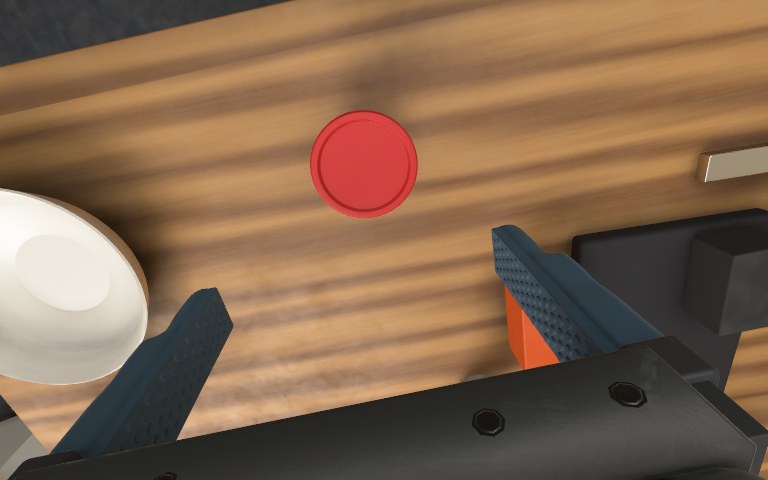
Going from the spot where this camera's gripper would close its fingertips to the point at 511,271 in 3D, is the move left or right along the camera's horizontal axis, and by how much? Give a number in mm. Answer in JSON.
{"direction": "right", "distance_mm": 55}

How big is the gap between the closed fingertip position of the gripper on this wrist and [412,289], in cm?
30.2

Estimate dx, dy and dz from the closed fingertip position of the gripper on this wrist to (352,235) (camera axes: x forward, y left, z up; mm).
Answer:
(263, 25, 21)

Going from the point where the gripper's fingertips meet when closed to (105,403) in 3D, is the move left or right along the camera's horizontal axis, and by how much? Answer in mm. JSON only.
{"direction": "left", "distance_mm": 61}

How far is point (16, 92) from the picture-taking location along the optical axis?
0.340 meters

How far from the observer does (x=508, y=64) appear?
35.5cm

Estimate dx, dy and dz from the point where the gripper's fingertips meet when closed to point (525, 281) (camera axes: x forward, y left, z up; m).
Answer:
(-0.033, -0.056, 0.002)

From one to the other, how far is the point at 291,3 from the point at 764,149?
49.5 cm

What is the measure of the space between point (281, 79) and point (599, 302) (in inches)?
13.39

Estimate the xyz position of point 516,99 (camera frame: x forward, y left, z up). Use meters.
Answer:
(0.368, -0.131, 0.139)

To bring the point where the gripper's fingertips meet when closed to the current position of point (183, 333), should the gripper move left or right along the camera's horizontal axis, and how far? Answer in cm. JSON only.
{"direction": "left", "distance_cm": 5.5}

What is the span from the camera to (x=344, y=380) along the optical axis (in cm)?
49.6

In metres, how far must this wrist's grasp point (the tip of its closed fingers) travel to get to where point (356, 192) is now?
0.123

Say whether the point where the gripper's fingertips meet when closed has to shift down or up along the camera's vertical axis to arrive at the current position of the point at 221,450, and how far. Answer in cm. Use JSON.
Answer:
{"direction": "down", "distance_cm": 1.8}

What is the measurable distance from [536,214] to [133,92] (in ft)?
1.394

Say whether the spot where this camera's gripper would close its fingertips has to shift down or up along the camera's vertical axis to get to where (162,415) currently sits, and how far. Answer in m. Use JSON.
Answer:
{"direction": "down", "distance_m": 0.033}

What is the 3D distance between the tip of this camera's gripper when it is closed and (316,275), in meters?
0.290

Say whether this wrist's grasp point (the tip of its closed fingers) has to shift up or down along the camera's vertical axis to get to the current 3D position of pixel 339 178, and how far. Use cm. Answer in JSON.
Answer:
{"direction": "up", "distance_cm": 5.9}

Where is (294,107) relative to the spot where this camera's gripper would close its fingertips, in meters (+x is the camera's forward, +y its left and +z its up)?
(0.208, 0.076, 0.144)

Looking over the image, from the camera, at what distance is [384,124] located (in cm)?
24.6
